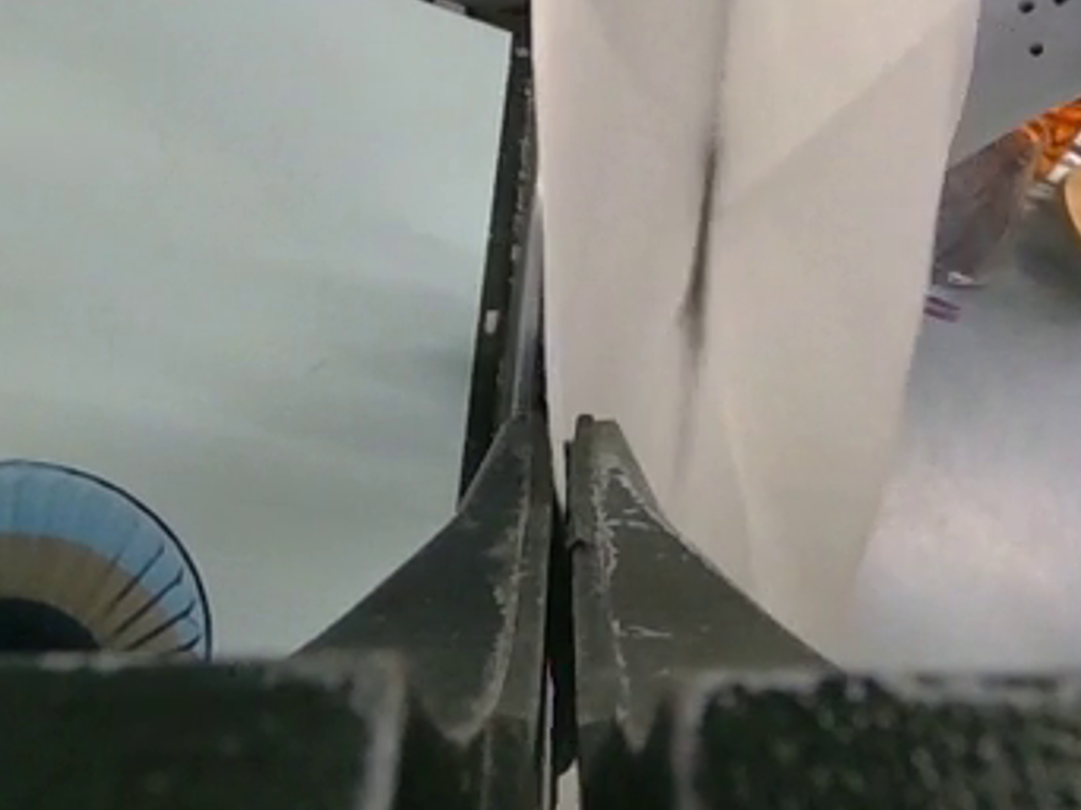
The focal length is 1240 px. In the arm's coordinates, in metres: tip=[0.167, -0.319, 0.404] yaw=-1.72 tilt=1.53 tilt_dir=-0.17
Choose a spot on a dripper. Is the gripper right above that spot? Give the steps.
Dripper: pixel (1, 571)
Spot straight below the gripper: (564, 440)
Gap right in the image ≈ -0.074 m
Gap up in the image ≈ 0.072 m, after correcting for the viewing angle (in raw pixels, the point is below the landing spot)
Image right, in the arm's axes = (cos(yaw), sin(yaw)) = (cos(-1.72), sin(-1.72)) = (-0.149, -0.989)
Image up, in the arm's axes = (-sin(yaw), cos(yaw)) = (0.989, -0.149)
Move = gap right · image right + gap up · image up = -0.074 · (-0.149, -0.989) + 0.072 · (0.989, -0.149) = (0.082, 0.062) m
Goal = tip + move = (0.167, -0.319) + (0.082, 0.062) = (0.249, -0.257) m
Distance to move = √(0.082² + 0.062²) = 0.103 m
Lined up (within 0.02 m)? 0.103 ≥ 0.02, so no
